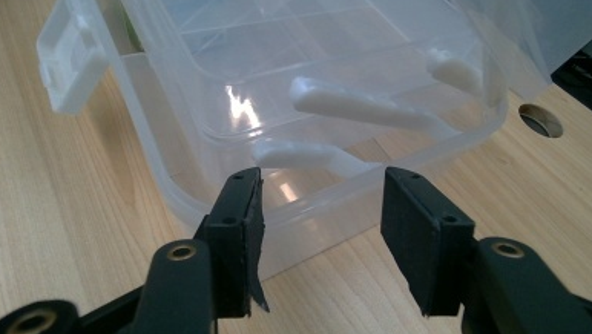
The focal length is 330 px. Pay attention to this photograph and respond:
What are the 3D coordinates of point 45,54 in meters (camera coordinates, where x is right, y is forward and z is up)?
(-0.151, 0.199, 0.068)

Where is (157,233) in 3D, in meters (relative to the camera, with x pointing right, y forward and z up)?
(-0.087, 0.207, -0.042)

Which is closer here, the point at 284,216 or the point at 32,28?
the point at 284,216

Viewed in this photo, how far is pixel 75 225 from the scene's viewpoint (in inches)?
7.85

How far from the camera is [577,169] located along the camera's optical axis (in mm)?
325

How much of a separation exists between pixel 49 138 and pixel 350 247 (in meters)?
0.223

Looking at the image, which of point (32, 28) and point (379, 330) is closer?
point (379, 330)

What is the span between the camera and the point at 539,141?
33.8 cm

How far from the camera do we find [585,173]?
1.060 ft

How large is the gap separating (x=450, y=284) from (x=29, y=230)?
0.738ft

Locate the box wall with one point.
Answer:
(201, 101)

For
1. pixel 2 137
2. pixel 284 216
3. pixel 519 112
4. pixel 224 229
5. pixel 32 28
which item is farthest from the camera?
pixel 519 112

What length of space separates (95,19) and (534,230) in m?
0.336

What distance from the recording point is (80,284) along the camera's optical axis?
182mm

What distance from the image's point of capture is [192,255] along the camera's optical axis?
0.068 m

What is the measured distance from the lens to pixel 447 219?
0.075 meters

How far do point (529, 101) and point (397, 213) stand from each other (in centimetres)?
37.8

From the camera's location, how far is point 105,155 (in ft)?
0.759
